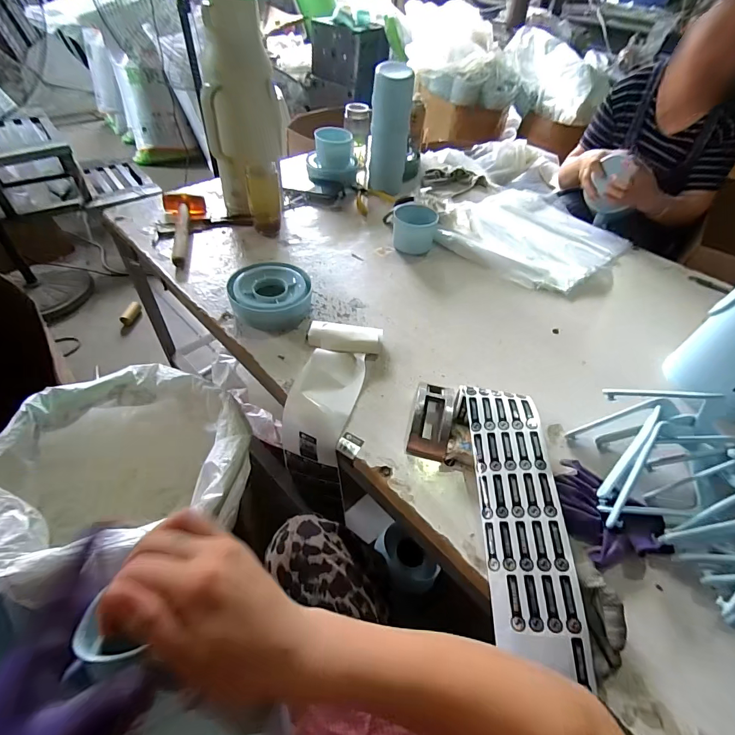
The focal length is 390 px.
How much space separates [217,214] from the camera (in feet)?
3.17

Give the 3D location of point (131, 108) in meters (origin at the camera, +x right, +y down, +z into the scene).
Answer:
(-1.357, -1.489, 2.223)

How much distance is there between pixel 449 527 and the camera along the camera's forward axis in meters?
0.50

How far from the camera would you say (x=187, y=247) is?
83.4 centimetres

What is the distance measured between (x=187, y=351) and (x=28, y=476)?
2.395 feet

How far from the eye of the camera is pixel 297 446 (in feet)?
2.02

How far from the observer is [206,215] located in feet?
3.08

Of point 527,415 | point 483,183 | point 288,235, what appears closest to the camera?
point 527,415

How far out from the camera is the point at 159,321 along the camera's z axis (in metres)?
1.19

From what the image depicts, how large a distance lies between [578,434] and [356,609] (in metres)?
0.41

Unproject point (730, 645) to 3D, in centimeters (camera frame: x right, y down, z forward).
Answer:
(41.0, 31.4, 43.5)

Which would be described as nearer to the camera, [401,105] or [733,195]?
[401,105]

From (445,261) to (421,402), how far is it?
1.396 feet

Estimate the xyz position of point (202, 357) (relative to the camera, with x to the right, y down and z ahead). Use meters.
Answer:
(-0.570, -0.035, 1.332)

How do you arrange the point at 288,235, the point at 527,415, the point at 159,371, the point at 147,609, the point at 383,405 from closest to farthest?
the point at 147,609, the point at 527,415, the point at 383,405, the point at 159,371, the point at 288,235

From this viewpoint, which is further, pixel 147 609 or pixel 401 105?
pixel 401 105

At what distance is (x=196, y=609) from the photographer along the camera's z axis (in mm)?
223

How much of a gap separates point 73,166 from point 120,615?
195.7 centimetres

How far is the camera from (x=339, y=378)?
63.7cm

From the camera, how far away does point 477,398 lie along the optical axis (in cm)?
57.4

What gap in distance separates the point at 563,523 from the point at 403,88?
3.225ft

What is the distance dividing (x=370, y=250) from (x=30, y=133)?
5.738ft
